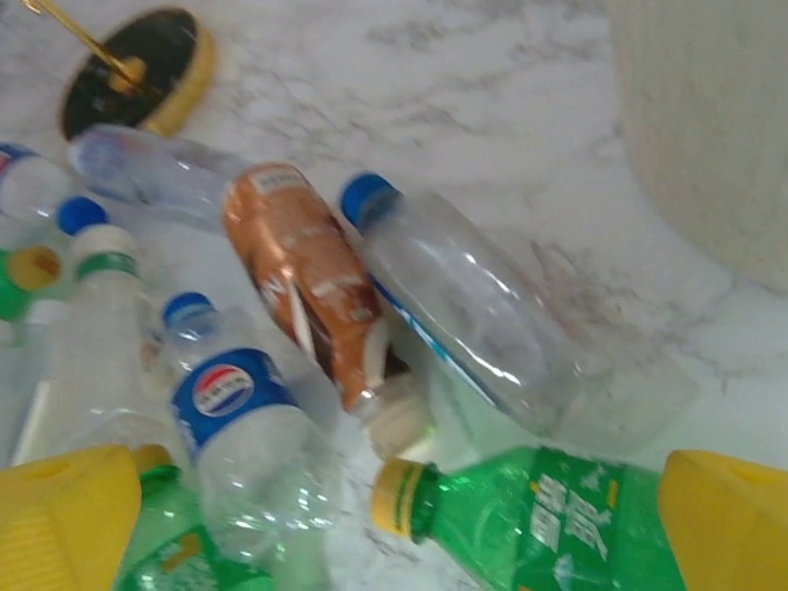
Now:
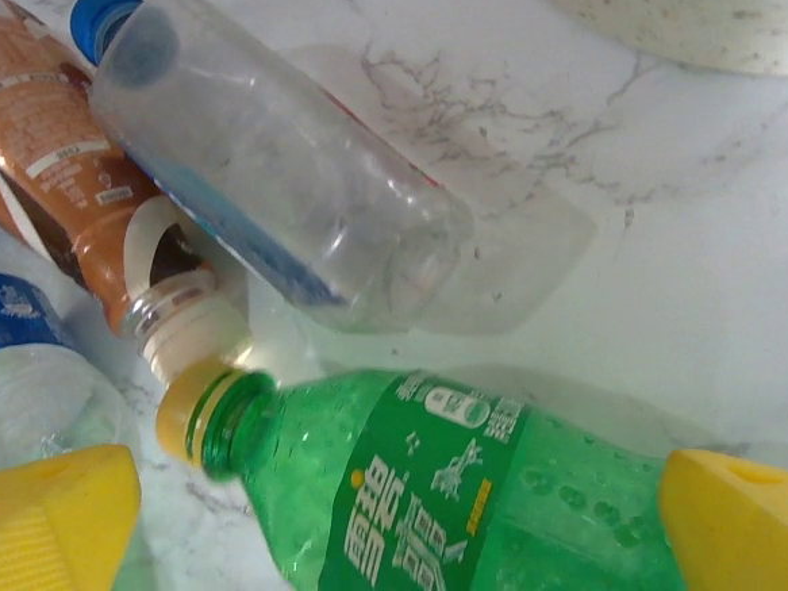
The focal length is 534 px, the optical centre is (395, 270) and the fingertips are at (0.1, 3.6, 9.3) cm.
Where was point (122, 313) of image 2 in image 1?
[355, 398]
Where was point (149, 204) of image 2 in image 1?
[380, 322]
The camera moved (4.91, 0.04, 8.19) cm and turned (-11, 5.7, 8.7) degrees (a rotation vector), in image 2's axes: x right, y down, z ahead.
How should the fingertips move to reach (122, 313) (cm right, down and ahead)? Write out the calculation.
Same point in image 1: (355, 398)
Lens distortion: small
Corrected for the turn = (355, 398) rotated by (11, -5.7, -8.7) degrees = (315, 303)
Parallax in x = 315 - 122 = 193 px
Pixels from centre = 315 - 395 = -80 px
Depth = (focal length × move right - pixels from centre × move ahead) / parallax = (534 × 4.91 - (-80) × 8.19) / 193 = (2621.94 - (-655.2)) / 193 = 3277.14 / 193 = 17.0 cm
Right of the camera = (x - centre x) × depth / focal length = (122 - 395) × 17.0 / 534 = -8.7 cm
Down from the camera = (y - centre y) × depth / focal length = (313 - 270) × 17.0 / 534 = 1.4 cm
From the fingertips = (right, down, depth) - fingertips = (-8.7, 1.4, 17.0) - (0.1, 3.6, 9.3) = (-8.8, -2.2, 7.7) cm
If I closed now, would that point be between the fingertips? no
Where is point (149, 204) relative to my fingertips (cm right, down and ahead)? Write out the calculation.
Same point in image 1: (380, 322)
Lens distortion: small
Corrected for the turn = (380, 322) rotated by (11, -5.7, -8.7) degrees = (327, 225)
Parallax in x = 327 - 149 = 178 px
Pixels from centre = 327 - 395 = -68 px
Depth = (focal length × move right - pixels from centre × move ahead) / parallax = (534 × 4.91 - (-68) × 8.19) / 178 = (2621.94 - (-556.92)) / 178 = 3178.86 / 178 = 17.9 cm
Right of the camera = (x - centre x) × depth / focal length = (149 - 395) × 17.9 / 534 = -8.2 cm
Down from the camera = (y - centre y) × depth / focal length = (204 - 270) × 17.9 / 534 = -2.2 cm
From the fingertips = (right, down, depth) - fingertips = (-8.2, -2.2, 17.9) - (0.1, 3.6, 9.3) = (-8.3, -5.8, 8.6) cm
If I closed now, would that point be between the fingertips? no
